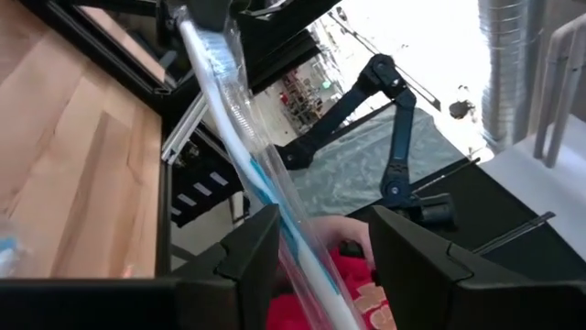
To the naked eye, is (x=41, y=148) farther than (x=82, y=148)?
No

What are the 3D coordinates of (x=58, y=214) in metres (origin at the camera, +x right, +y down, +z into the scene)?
(-0.205, 0.041, 0.254)

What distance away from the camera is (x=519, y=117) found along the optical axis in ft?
10.442

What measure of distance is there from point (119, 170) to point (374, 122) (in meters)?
2.595

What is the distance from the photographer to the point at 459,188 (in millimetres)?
1857

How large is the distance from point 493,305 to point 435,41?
4130mm

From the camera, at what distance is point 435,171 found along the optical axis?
6.834 feet

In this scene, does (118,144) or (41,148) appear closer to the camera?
(41,148)

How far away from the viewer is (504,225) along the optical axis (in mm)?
1549

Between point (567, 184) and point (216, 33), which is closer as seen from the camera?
point (216, 33)

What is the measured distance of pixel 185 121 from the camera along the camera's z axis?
473 mm

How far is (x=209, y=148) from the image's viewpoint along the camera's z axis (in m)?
0.590

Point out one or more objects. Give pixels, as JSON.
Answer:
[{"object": "wrapped toothbrush", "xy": [300, 246]}]

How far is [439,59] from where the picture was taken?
3.617 meters

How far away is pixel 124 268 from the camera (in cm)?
28.3

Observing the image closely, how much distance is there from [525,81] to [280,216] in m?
3.726

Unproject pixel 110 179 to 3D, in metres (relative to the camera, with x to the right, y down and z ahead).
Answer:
(-0.208, 0.013, 0.331)

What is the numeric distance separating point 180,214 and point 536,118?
3827mm
